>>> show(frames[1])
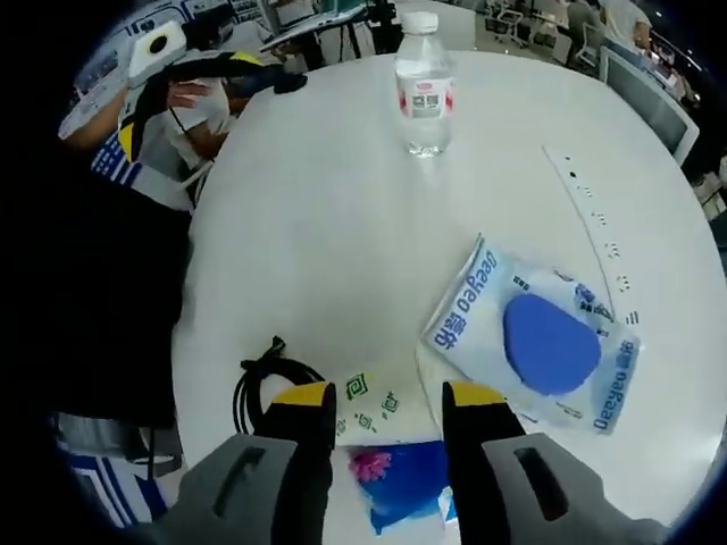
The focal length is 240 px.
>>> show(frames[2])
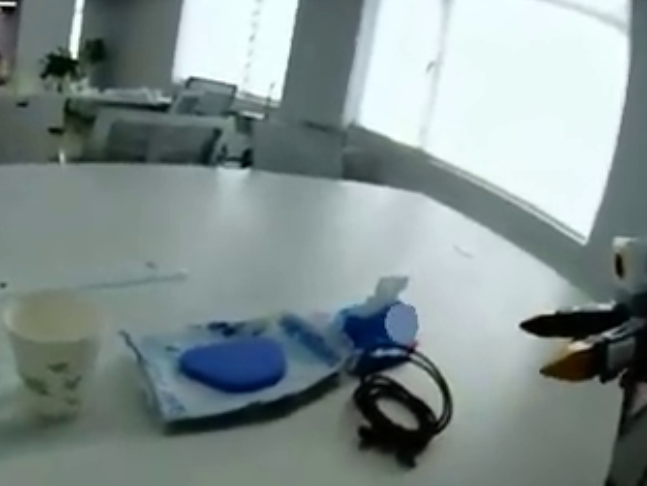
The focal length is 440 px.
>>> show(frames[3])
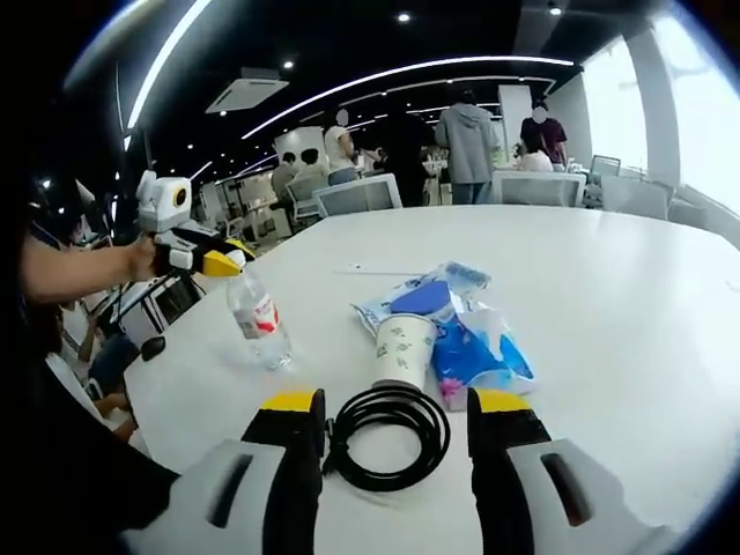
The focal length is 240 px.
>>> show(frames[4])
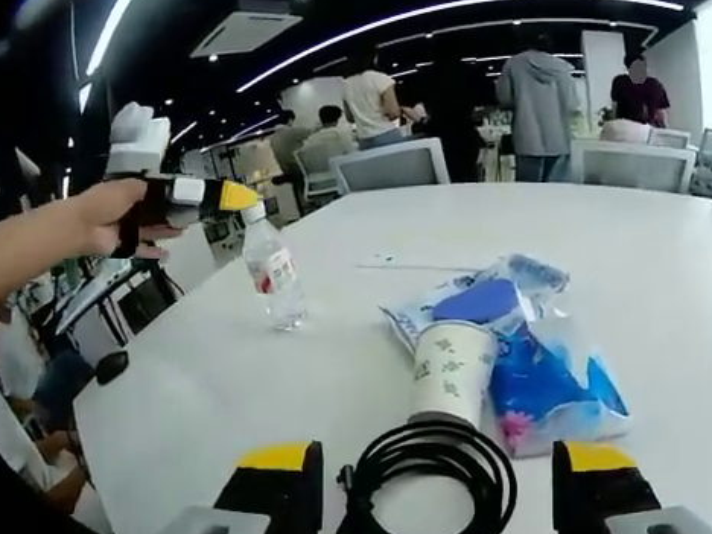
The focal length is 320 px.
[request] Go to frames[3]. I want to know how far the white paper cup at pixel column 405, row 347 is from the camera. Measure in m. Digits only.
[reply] 0.248
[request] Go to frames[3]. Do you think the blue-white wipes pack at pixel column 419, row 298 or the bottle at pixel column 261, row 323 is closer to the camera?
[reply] bottle
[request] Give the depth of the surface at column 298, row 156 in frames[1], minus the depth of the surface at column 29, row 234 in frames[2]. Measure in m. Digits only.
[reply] -0.184
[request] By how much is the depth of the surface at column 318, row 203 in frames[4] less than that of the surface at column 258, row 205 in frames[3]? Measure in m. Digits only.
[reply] 0.962
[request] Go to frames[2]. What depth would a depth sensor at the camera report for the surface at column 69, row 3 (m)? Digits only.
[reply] 4.216
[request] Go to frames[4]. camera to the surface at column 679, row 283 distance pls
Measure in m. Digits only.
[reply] 0.280
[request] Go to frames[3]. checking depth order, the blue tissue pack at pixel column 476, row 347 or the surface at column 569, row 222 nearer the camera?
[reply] blue tissue pack at pixel column 476, row 347
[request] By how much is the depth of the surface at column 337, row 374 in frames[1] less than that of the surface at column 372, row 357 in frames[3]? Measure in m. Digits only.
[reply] 0.122
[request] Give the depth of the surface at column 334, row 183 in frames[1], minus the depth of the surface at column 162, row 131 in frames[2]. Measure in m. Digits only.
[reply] -0.836
